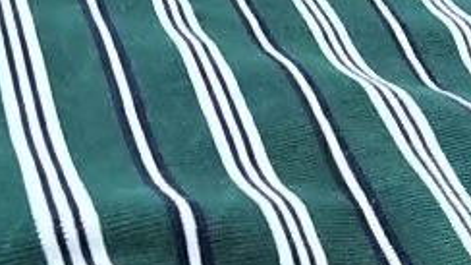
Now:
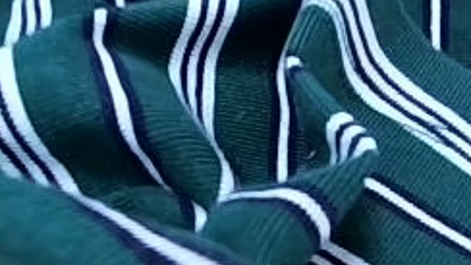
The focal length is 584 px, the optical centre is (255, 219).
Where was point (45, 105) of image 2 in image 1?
out of view
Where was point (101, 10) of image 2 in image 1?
out of view
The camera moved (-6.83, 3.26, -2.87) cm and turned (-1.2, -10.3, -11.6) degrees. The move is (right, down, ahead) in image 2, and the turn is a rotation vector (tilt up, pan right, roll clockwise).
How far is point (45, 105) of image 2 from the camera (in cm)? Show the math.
Match in image 1: out of view, so can't triangulate
Estimated depth ≈ 9.7 cm
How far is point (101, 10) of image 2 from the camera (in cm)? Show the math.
Match in image 1: out of view, so can't triangulate
Estimated depth ≈ 11.1 cm
